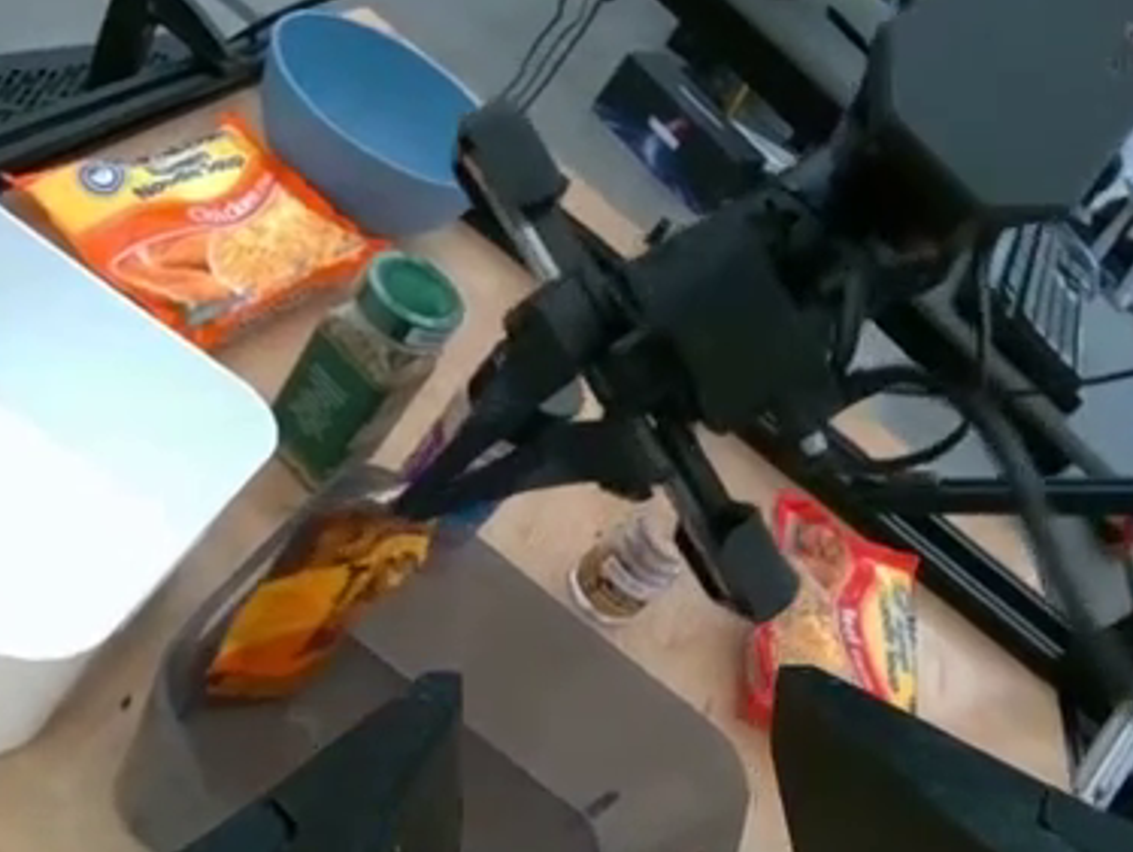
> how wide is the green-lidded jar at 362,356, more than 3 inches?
No.
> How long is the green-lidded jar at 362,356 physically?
Approx. 4.1 inches.
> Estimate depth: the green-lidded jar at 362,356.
Approx. 15.5 inches.
